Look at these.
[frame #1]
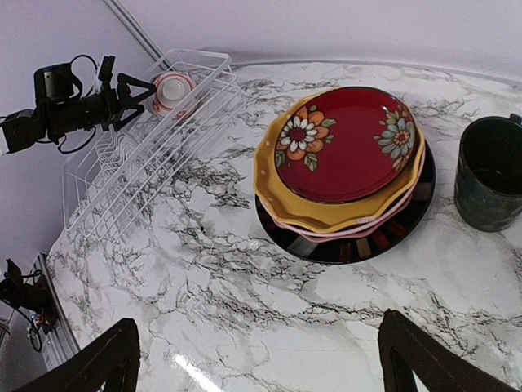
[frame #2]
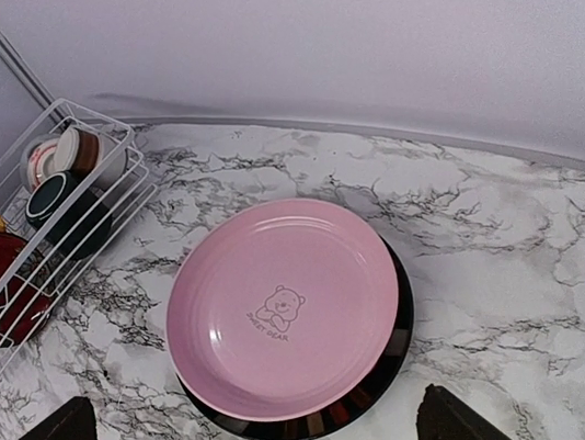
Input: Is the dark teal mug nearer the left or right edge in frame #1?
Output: right
